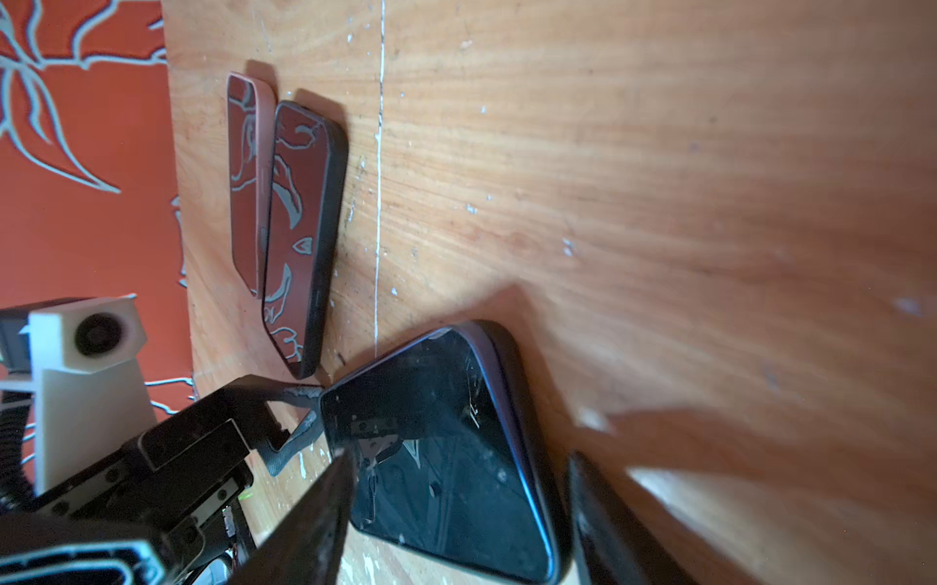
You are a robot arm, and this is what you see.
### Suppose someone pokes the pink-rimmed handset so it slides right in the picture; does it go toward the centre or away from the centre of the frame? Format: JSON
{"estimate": "toward the centre"}

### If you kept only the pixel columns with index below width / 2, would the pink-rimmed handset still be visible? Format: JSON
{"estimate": "yes"}

